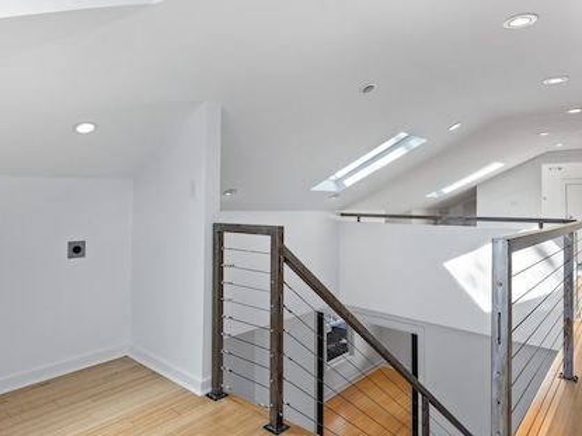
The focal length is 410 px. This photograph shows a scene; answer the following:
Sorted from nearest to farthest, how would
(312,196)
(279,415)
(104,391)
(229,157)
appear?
(279,415), (104,391), (229,157), (312,196)

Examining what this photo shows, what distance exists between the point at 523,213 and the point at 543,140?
1.72 m

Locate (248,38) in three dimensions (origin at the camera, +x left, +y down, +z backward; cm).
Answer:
(21, -87, -200)

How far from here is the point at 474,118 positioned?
166 inches

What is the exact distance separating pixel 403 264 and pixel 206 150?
10.5 ft

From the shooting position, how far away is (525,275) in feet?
13.8

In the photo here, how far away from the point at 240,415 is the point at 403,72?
2341 mm

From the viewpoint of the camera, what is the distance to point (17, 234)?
2.42 metres

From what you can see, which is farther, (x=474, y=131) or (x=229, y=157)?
(x=474, y=131)

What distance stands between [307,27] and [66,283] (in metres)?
2.14

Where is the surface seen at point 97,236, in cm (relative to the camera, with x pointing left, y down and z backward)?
(133, 12, -279)

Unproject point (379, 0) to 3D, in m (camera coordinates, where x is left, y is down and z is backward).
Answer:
(-0.40, -0.99, -1.90)

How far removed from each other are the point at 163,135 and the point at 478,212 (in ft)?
20.6

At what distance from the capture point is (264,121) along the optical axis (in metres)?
2.87

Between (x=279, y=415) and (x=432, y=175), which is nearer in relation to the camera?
(x=279, y=415)

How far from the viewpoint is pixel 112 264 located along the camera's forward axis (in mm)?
2875

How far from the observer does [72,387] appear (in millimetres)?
2410

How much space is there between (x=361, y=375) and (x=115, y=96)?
262 inches

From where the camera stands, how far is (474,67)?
9.42 feet

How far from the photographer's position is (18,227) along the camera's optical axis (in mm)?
2424

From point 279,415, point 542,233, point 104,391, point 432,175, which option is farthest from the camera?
point 432,175

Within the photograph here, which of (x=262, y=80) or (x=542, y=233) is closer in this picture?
(x=542, y=233)

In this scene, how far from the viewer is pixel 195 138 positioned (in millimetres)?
2432
